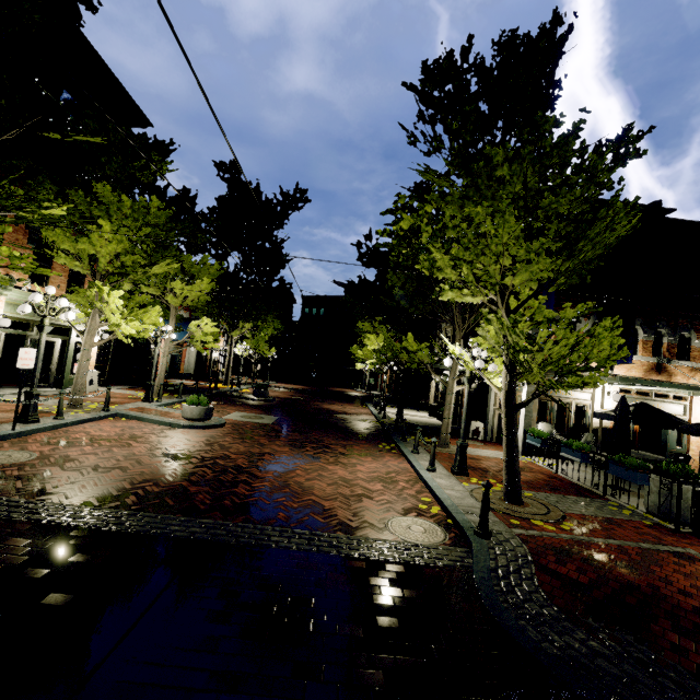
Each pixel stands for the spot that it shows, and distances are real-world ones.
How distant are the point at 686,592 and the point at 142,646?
660 cm

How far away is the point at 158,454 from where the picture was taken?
331 inches

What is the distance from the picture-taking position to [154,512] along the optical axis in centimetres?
544

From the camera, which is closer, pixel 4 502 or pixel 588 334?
pixel 4 502

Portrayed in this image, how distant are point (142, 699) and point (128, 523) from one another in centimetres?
297

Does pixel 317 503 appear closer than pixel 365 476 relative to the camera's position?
Yes

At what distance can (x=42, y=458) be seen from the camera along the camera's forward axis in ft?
23.5

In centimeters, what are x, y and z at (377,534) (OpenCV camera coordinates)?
(45, 296, 562)

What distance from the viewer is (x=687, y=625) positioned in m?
4.08

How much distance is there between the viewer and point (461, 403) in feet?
66.3

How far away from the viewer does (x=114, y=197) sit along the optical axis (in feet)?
36.6

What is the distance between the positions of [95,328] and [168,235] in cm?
414

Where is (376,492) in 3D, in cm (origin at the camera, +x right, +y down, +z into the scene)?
(58, 309, 758)

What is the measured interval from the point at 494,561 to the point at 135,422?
1124 centimetres

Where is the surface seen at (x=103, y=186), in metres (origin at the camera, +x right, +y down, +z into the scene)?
(-8.16, -5.41, 11.58)

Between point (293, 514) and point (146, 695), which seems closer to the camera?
point (146, 695)

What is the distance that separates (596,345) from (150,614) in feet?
24.1

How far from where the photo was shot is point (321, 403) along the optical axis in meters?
25.2

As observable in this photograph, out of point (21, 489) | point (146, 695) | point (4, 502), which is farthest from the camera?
point (21, 489)

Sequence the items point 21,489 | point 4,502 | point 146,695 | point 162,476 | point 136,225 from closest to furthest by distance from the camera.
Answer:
point 146,695 → point 4,502 → point 21,489 → point 162,476 → point 136,225

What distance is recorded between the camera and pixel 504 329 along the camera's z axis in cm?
611

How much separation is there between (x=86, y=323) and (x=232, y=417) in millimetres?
6353

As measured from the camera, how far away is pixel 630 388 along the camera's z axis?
45.0 ft
